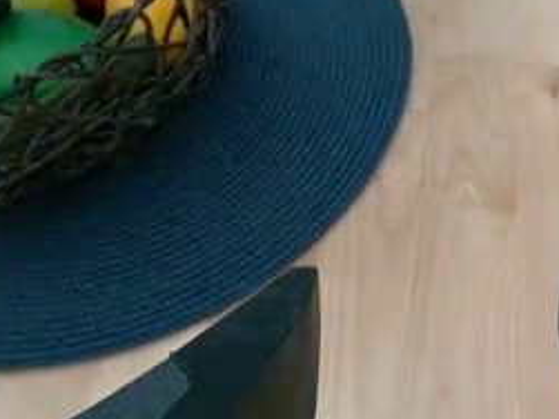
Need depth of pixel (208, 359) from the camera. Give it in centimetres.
7.8cm, roughly.

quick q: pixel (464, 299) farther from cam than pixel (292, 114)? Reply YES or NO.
NO

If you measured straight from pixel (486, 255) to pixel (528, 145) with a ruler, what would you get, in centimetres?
About 6.9cm, straight-line.

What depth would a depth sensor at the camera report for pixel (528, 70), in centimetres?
The depth is 38.5cm.

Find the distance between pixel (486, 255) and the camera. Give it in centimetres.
Depth: 32.4cm.

